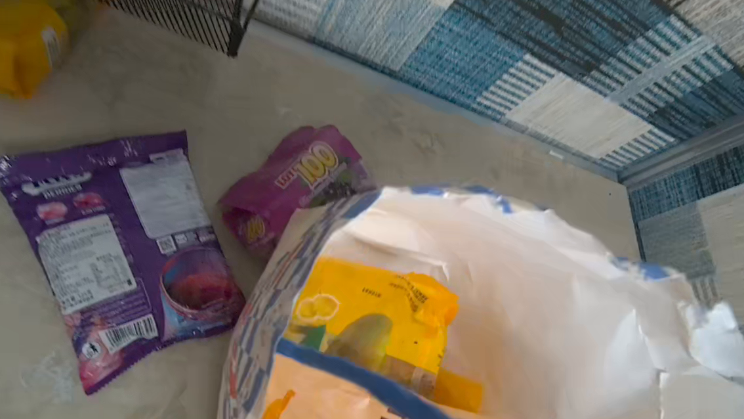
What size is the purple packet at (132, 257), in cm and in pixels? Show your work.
Physical size ≈ 16.2 cm
Edges: (86, 146), (169, 344)
Apparent size = √((169 - 86)² + (344 - 146)²) = 215 px
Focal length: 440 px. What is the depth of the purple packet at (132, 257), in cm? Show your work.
Depth = focal length · physical size / apparent size = 440 · 16.2 / 215 = 33.2 cm
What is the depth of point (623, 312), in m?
0.276
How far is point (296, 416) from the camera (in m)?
0.287
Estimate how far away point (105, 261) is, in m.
0.330
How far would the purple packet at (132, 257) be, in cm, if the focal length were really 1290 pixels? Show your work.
Depth = focal length · physical size / apparent size = 1290 · 16.2 / 215 = 97.2 cm
